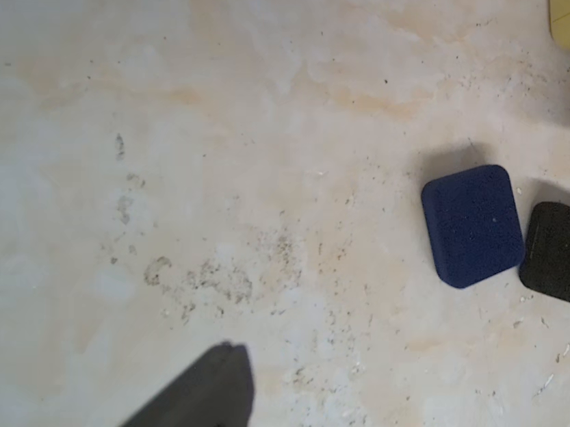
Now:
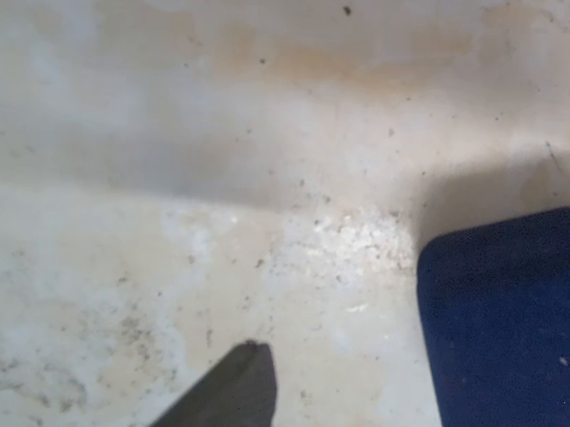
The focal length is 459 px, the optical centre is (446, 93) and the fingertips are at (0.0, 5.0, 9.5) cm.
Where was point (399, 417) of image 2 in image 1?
[415, 303]
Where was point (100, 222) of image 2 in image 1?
[277, 179]
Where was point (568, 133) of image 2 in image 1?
[476, 133]
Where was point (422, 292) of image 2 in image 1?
[424, 213]
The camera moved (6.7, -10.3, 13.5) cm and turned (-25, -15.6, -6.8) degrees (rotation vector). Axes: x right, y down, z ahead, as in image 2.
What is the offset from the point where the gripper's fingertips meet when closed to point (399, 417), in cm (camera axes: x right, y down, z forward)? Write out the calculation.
Same point in image 1: (415, 303)
Lens distortion: small
Corrected for the turn = (415, 303) rotated by (25, 15.6, 6.8) degrees = (529, 93)
Shift in y = 93 − 417 = -324 px
Pixels from centre = 93 − 93 = 0 px
Depth = (focal length × move down − pixels from centre × move ahead) / shift = (459 × (-10.3) − 0 × 13.5) / (-324) = (-4727.7 − 0) / (-324) = -4727.7 / (-324) = 14.6 cm
Right of the camera ≈ -1.5 cm
Down from the camera ≈ 9.6 cm
From the fingertips = (right, down, depth) − fingertips = (-1.5, 9.6, 14.6) − (0.0, 5.0, 9.5) = (-1.5, 4.6, 5.1) cm
Between the fingers? no
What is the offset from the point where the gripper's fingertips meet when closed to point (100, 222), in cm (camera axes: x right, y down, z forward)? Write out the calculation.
Same point in image 1: (277, 179)
Lens distortion: small
Corrected for the turn = (277, 179) rotated by (25, 15.6, 6.8) degrees = (412, -37)
Shift in x = 412 − 100 = 312 px
Pixels from centre = 412 − 446 = -34 px
Depth = (focal length × move right − pixels from centre × move ahead) / shift = (459 × 6.7 − (-34) × 13.5) / 312 = (3075.3 − (-459)) / 312 = 3534.3 / 312 = 11.3 cm
Right of the camera ≈ -8.5 cm
Down from the camera ≈ 3.0 cm
From the fingertips = (right, down, depth) − fingertips = (-8.5, 3.0, 11.3) − (0.0, 5.0, 9.5) = (-8.5, -2.0, 1.8) cm
Between the fingers? no
